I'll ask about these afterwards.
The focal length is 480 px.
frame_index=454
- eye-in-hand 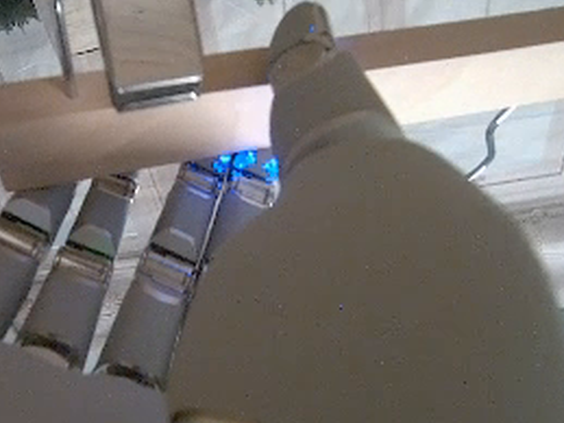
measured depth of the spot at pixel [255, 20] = 551 millimeters.
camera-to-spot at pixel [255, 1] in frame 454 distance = 539 millimeters.
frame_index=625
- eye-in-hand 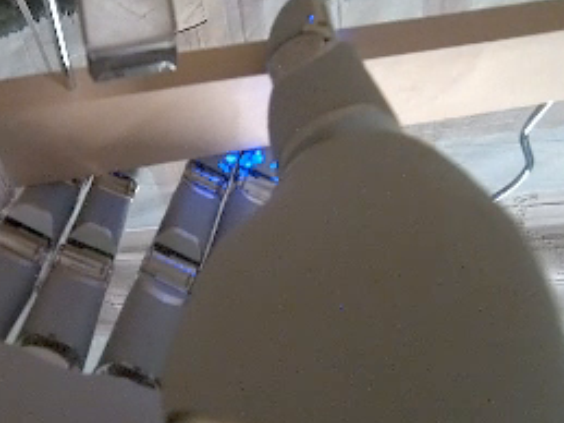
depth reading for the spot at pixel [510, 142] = 632 millimeters.
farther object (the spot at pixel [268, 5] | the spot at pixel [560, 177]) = The spot at pixel [560, 177].
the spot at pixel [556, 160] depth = 646 millimeters.
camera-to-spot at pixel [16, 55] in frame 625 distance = 574 millimeters.
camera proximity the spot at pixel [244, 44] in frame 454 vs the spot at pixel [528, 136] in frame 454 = The spot at pixel [244, 44] in frame 454.
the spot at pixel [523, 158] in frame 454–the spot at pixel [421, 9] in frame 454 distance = 228 millimeters.
